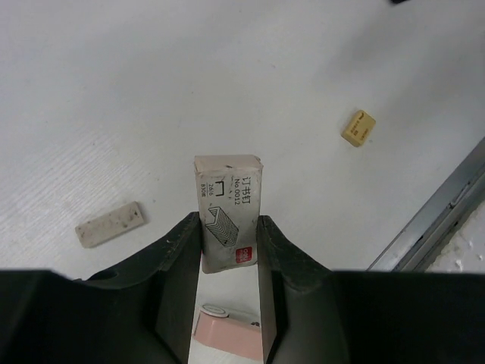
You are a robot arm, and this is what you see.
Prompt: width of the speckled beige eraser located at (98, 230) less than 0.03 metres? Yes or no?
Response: Yes

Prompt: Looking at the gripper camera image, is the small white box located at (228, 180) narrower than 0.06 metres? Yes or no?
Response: Yes

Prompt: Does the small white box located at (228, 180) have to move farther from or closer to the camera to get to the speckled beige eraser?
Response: Farther

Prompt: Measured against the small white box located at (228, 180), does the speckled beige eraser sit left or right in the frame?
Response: Left

